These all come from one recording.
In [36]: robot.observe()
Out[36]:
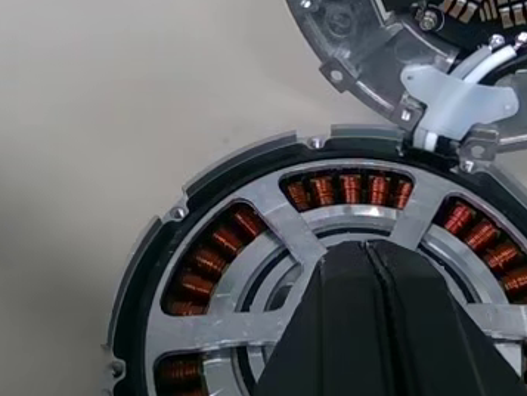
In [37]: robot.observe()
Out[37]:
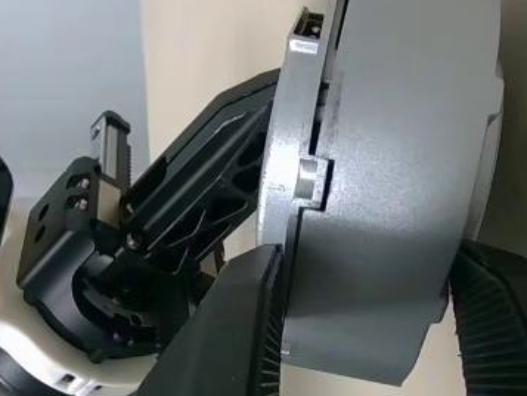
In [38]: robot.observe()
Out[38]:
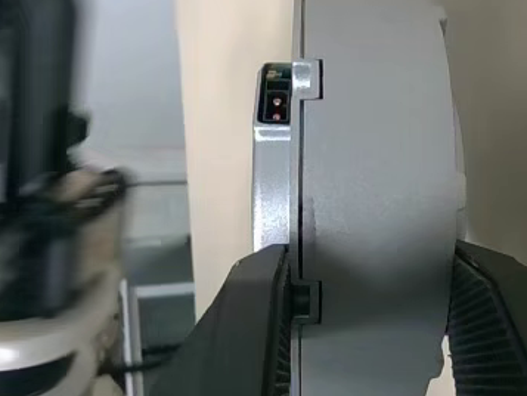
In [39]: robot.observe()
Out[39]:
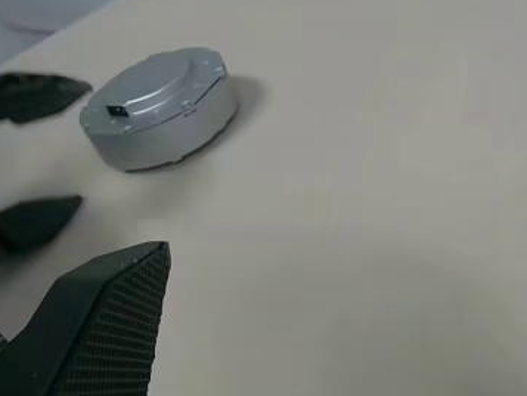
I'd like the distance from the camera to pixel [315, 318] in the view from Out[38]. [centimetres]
Close to 9 cm.
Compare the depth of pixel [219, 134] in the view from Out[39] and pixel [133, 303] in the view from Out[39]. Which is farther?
The more distant is pixel [219, 134] in the view from Out[39].
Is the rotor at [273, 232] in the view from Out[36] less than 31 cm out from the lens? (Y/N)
Y
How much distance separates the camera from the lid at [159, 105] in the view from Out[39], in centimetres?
34 cm, roughly.
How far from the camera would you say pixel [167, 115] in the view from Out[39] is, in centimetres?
The camera is 33 cm from pixel [167, 115] in the view from Out[39].
